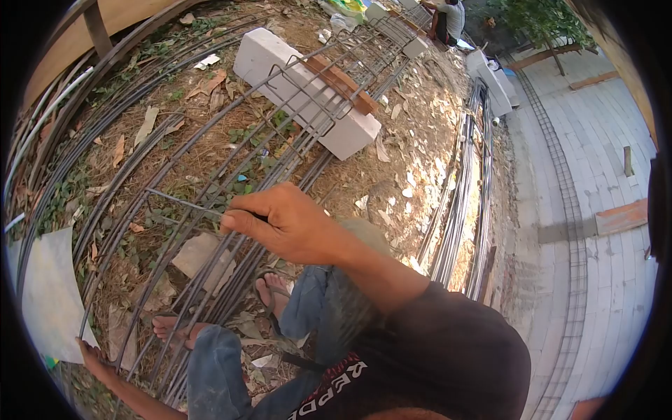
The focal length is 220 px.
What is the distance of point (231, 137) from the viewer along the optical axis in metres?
0.622

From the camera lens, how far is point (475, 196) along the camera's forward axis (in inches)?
60.36

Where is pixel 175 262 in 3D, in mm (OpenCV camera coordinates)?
(-419, 145, 438)

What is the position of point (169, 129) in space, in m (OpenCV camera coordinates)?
(-0.512, -0.238, 0.487)

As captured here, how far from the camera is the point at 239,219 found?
7.80 inches

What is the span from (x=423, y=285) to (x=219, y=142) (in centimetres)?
67.3

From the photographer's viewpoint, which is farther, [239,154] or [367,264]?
[239,154]

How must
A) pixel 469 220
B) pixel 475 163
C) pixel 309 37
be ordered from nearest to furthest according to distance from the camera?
pixel 309 37, pixel 469 220, pixel 475 163

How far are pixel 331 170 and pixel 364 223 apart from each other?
0.472 metres

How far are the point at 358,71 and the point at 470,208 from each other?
1245mm

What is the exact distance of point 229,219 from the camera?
0.196 metres

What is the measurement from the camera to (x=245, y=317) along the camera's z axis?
55.3 cm

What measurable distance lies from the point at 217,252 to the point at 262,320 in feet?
1.070

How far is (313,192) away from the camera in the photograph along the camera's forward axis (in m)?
0.772

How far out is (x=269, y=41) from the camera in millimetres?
543

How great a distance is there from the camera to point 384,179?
3.232 feet

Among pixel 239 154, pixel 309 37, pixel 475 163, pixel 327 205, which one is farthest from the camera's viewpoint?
pixel 475 163

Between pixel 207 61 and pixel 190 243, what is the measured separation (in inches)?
26.17

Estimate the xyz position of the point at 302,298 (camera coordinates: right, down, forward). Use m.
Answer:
(-0.080, 0.221, 0.486)

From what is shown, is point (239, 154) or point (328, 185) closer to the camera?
point (239, 154)

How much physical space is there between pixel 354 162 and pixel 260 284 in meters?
0.609

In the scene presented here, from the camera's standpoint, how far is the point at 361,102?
631 millimetres

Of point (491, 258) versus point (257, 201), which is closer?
point (257, 201)
